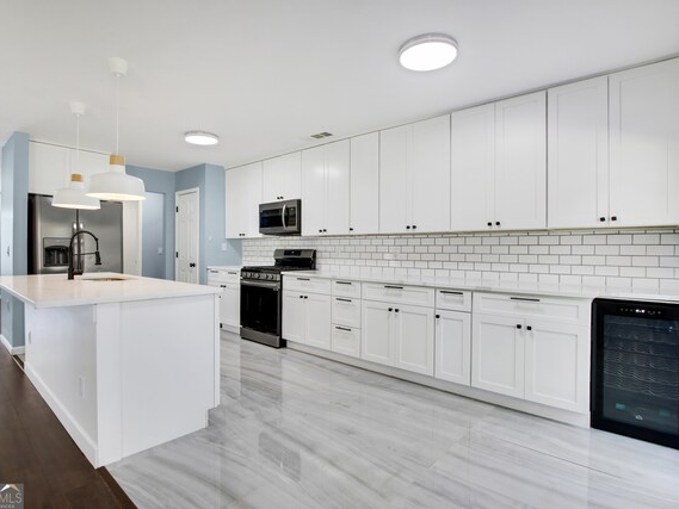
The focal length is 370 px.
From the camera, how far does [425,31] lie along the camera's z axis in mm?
2189

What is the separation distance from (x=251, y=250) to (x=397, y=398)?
12.0 ft

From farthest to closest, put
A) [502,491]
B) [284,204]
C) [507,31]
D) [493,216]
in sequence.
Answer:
1. [284,204]
2. [493,216]
3. [507,31]
4. [502,491]

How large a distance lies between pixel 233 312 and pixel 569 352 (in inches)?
156

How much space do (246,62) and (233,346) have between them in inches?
125

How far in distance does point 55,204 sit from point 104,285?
3.81 ft

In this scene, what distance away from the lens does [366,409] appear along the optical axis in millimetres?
2752

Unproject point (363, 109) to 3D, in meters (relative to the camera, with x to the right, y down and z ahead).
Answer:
(0.21, -1.31, 3.37)

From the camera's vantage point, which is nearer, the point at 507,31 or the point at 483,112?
the point at 507,31

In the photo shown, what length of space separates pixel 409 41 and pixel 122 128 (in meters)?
3.15

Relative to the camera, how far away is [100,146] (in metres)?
4.59

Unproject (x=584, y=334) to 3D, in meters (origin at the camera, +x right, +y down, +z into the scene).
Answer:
(1.61, 0.53, 2.51)

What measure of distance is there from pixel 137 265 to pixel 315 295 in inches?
134

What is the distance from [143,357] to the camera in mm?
2139

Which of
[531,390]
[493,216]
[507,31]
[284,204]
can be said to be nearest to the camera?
[507,31]

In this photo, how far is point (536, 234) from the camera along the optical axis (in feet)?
10.5

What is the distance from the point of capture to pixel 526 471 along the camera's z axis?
201 centimetres

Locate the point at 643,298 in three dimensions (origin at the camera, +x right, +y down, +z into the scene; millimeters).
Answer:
(1852, 270, 2328)

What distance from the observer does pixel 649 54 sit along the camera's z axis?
2.42m

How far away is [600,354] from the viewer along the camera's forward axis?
2.47 meters

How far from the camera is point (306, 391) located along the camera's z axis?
10.1 ft

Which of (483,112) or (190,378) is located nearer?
(190,378)

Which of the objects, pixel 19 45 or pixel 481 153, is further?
pixel 481 153
